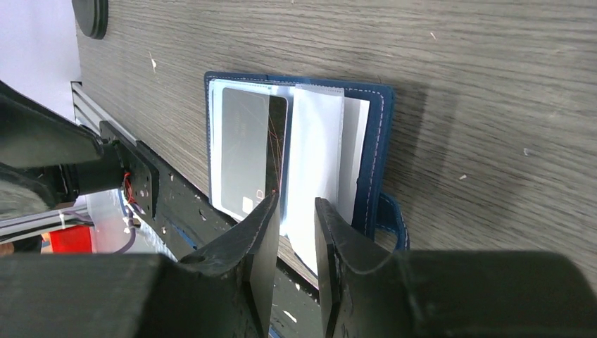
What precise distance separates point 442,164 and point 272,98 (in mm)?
95

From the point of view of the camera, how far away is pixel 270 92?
0.564ft

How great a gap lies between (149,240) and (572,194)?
1.435ft

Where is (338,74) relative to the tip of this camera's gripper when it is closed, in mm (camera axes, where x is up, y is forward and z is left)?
(67, 9, -23)

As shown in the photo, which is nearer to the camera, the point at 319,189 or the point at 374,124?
the point at 374,124

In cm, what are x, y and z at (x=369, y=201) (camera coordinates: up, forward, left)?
(-1.3, 13.0, -3.0)

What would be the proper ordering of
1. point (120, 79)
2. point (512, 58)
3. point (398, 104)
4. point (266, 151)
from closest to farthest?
1. point (512, 58)
2. point (398, 104)
3. point (266, 151)
4. point (120, 79)

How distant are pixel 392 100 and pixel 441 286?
9.8 centimetres

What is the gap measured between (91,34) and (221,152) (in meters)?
0.335

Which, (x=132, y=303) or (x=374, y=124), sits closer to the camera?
(x=132, y=303)

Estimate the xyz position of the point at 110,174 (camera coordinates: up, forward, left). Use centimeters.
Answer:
(-0.6, 38.3, 24.1)

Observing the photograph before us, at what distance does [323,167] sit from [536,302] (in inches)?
4.66

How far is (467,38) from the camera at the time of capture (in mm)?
115

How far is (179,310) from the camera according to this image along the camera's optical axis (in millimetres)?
42

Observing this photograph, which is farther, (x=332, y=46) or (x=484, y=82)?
(x=332, y=46)

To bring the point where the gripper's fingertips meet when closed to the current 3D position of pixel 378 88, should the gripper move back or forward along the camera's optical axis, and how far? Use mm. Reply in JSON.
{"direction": "back", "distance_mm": 30}

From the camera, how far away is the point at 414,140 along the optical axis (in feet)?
0.449

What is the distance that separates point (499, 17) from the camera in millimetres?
107

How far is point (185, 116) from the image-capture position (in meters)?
0.286

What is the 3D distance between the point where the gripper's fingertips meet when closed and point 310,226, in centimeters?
2.4

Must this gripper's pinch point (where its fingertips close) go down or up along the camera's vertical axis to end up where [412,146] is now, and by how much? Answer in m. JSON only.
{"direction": "up", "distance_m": 0.027}

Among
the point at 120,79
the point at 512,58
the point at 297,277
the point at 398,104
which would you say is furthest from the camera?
the point at 120,79

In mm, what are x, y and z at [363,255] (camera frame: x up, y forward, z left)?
(-22, 78, -16)

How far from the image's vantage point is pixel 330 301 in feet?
0.264

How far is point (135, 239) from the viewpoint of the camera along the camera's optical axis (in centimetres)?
45.3

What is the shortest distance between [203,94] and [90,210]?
0.580 m

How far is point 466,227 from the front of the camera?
12.7 centimetres
